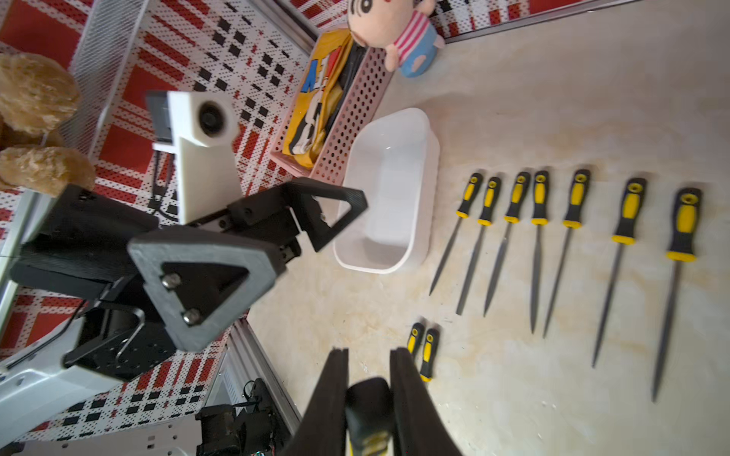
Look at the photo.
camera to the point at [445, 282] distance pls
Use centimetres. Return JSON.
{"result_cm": 36.2}
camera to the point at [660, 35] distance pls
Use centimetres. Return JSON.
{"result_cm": 27.6}
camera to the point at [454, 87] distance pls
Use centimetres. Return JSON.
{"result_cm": 44.0}
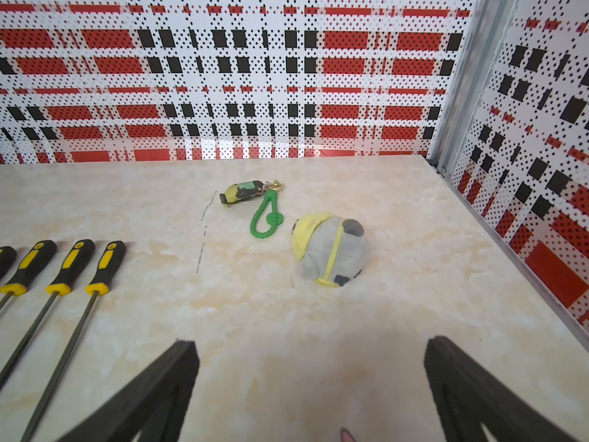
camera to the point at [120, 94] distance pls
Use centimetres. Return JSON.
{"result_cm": 44.1}
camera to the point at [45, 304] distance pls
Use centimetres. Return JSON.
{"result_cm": 24.8}
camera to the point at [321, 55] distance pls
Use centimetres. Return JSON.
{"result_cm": 39.9}
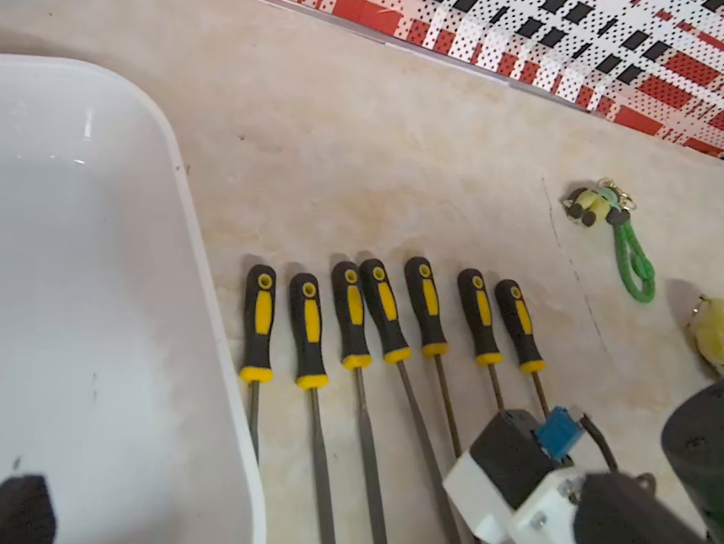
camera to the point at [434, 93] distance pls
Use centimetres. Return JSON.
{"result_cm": 50.1}
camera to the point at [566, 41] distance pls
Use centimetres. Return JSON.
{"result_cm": 59.0}
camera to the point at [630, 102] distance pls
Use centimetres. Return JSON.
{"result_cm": 67.1}
